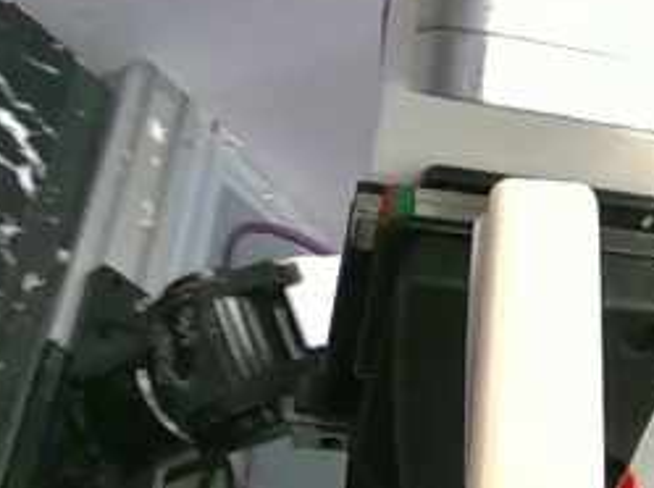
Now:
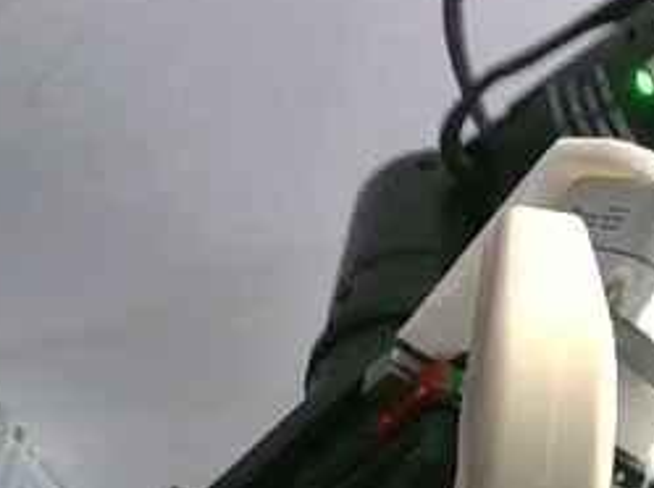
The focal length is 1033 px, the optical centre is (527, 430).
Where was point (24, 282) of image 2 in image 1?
out of view
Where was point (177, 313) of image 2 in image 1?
out of view
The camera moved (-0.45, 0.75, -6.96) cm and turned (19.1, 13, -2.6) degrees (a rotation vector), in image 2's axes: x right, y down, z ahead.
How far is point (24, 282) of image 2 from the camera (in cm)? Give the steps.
Same point in image 1: out of view, so can't triangulate
Depth ~ 71.5 cm
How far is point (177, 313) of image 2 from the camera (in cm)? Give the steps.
Same point in image 1: out of view, so can't triangulate
Depth ~ 75.4 cm
